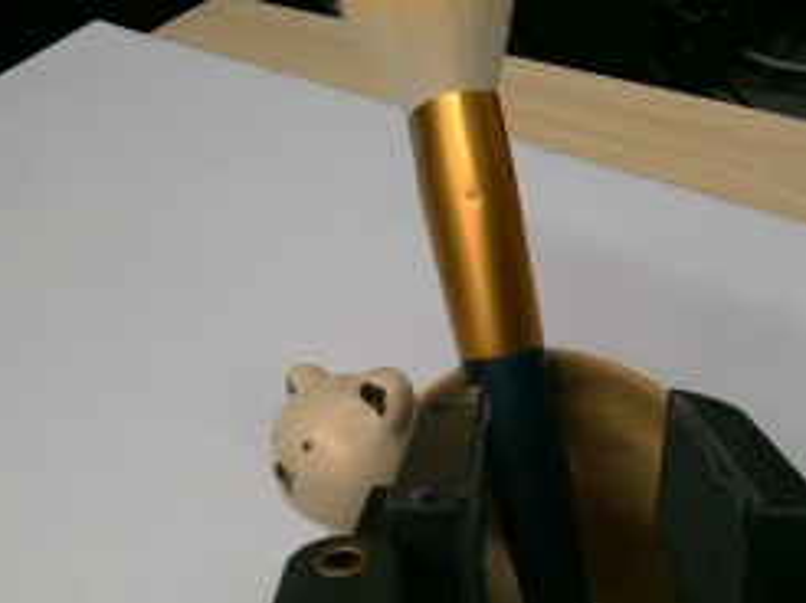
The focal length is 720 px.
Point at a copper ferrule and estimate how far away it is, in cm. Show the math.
Pixel: (466, 188)
Opposite edges: (452, 97), (499, 355)
Size in the image = sqrt((499 - 452)^2 + (355 - 97)^2) = 262 px
Real size ≈ 3.8 cm
Distance from the camera = focal length * real size / size in the image = 720 * 3.8 / 262 = 10.4 cm
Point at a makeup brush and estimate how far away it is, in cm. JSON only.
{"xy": [430, 40], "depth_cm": 9.9}
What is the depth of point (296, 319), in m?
0.279
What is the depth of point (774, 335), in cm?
23.6
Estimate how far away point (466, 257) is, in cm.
10.9
